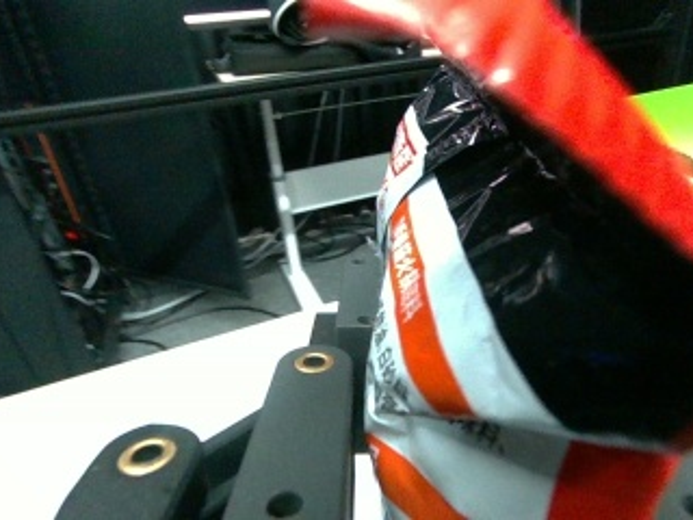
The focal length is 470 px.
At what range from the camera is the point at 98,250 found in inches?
61.61

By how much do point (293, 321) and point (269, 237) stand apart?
1569mm

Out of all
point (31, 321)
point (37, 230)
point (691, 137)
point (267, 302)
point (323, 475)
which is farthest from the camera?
point (267, 302)

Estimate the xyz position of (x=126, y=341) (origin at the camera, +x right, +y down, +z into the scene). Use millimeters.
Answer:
(-686, 255, 1531)

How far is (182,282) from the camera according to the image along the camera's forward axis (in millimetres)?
1567

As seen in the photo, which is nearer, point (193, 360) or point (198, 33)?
point (193, 360)

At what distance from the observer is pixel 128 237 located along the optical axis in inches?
61.94

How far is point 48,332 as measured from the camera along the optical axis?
115.5 cm

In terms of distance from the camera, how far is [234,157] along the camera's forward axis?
64.44 inches

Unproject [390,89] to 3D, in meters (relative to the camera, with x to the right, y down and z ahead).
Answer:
(0.163, -0.611, 1.682)

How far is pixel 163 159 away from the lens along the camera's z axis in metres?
1.341

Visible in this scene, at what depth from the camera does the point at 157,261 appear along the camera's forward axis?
1572mm

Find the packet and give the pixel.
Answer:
(531,304)

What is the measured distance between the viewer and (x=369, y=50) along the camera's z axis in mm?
1041

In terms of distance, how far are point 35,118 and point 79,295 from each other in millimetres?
626

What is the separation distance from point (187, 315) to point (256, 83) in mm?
947

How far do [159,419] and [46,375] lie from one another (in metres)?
1.093

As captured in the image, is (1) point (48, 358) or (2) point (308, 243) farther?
(2) point (308, 243)
